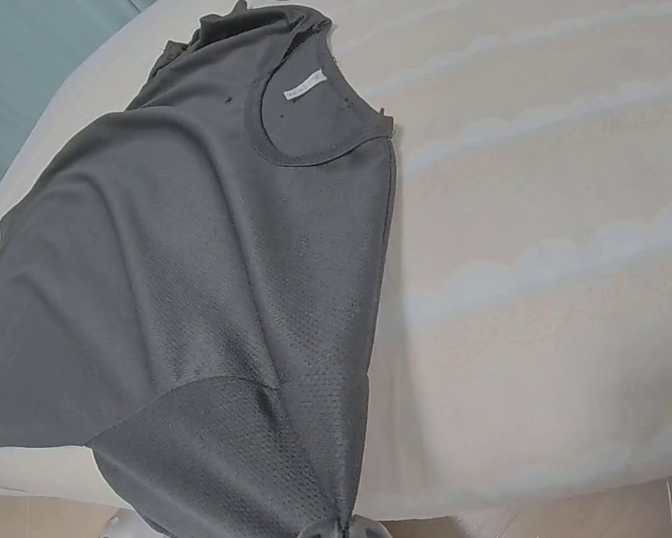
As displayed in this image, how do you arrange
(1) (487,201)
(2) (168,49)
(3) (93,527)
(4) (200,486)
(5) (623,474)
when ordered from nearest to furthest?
(5) (623,474), (4) (200,486), (1) (487,201), (2) (168,49), (3) (93,527)

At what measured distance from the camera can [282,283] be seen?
0.488 feet

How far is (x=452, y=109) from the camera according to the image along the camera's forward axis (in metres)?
0.186

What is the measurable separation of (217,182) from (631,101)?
225mm

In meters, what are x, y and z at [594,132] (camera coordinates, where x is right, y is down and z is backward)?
(0.116, -0.066, -0.144)

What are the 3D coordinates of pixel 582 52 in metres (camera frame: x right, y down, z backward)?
(0.137, -0.128, -0.172)

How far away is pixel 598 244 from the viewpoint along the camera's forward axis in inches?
4.74

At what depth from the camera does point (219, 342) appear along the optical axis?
0.153m

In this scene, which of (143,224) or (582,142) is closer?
(582,142)

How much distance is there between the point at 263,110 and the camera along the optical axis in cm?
24.1

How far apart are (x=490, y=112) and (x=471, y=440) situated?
155 mm

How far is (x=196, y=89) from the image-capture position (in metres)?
0.296

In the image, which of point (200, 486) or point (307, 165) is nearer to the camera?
point (200, 486)

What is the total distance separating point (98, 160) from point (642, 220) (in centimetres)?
40.8

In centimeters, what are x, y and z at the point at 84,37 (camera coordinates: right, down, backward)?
(-114.4, -112.4, -138.5)

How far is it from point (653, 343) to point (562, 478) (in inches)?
2.23

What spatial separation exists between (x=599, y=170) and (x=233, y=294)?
0.168 meters

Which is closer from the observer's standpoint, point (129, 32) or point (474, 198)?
point (474, 198)

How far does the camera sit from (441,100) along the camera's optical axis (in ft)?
0.632

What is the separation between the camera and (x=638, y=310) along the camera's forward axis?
0.104m

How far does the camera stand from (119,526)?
0.336 meters

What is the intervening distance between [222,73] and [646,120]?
301 mm

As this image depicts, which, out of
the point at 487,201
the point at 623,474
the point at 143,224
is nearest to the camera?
the point at 623,474
